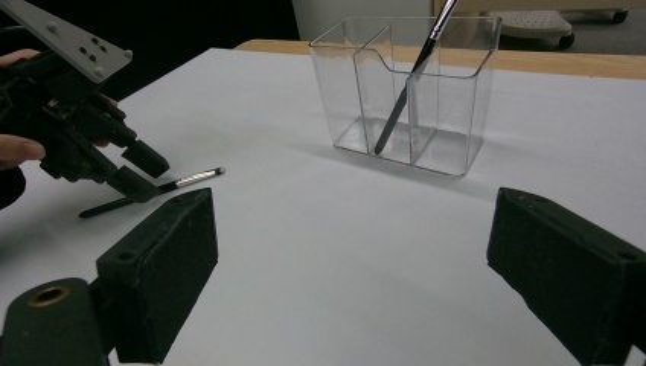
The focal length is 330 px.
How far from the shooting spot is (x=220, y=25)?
1.493 metres

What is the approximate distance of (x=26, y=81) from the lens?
0.769 ft

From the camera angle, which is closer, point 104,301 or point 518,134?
point 104,301

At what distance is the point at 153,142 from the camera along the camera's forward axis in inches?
16.11

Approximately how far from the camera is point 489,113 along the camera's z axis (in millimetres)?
311

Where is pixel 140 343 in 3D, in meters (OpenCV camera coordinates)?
(-0.035, 0.031, 0.063)

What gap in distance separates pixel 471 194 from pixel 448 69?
0.101 metres

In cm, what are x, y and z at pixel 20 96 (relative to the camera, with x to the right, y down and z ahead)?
(-21.5, -6.2, 23.5)

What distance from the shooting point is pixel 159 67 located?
4.421ft

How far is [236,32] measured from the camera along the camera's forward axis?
1.570m

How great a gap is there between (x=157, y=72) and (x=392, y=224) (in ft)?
4.630

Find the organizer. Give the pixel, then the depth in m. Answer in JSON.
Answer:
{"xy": [448, 115], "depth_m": 0.226}

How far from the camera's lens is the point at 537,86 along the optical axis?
1.079ft

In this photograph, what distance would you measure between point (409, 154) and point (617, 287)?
0.709 ft

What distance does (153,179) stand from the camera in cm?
34.8

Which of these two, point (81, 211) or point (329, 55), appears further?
point (81, 211)

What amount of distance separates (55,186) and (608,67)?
2.074 feet

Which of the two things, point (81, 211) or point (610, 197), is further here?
point (81, 211)
